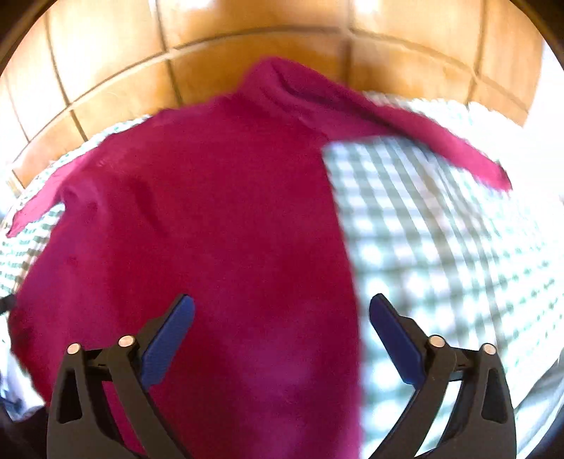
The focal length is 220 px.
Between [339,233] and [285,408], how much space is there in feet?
0.432

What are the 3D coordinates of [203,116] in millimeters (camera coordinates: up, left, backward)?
(187, 121, -287)

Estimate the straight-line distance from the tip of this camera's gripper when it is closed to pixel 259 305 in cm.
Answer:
2.1

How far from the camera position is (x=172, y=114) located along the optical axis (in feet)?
1.033

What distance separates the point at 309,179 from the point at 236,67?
1.312ft

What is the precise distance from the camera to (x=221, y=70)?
1.265 ft

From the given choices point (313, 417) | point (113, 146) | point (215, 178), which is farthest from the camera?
point (113, 146)

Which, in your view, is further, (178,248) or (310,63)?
(310,63)

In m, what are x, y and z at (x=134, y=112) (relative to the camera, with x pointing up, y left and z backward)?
(0.353, 0.417, -0.439)

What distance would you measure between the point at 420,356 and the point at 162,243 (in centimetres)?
19.5

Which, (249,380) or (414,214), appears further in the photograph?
(414,214)

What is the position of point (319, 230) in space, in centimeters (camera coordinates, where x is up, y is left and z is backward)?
(0.5, -3.0, -17.0)

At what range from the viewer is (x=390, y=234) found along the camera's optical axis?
17.4 centimetres

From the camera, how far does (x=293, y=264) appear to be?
154 mm

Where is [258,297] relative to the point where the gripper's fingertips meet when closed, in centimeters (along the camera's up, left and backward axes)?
(-0.4, 1.7, -1.3)

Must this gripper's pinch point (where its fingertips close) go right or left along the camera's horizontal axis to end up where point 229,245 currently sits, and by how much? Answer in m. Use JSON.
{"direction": "left", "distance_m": 0.041}

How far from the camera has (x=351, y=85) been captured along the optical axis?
41.4cm

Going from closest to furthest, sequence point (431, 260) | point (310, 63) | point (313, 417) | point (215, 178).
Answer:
point (313, 417) → point (431, 260) → point (215, 178) → point (310, 63)

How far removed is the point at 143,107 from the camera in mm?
434

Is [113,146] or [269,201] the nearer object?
[269,201]

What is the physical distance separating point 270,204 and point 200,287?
8.9cm

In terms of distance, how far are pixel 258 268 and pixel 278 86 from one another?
0.245 metres

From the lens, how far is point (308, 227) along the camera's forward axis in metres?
0.171

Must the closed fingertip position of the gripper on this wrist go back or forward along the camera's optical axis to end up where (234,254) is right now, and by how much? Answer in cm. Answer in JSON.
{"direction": "forward", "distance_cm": 3.2}

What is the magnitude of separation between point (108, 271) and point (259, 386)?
16.9 centimetres

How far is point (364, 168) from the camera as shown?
225 millimetres

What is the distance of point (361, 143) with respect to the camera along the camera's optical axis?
0.254 metres
